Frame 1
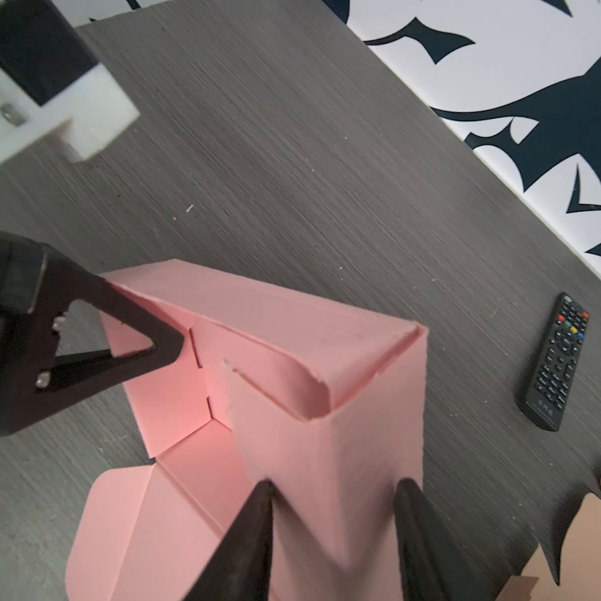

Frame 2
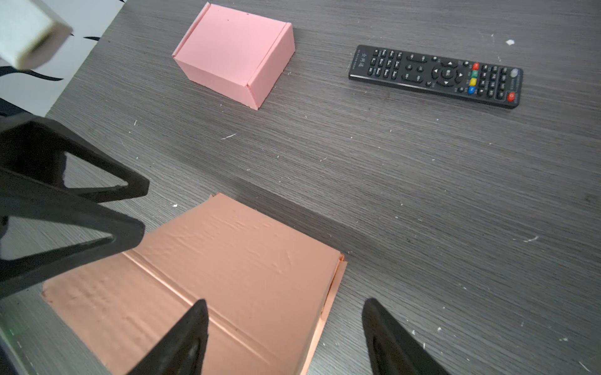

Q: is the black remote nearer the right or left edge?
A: Right
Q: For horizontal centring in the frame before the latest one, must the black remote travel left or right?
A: Left
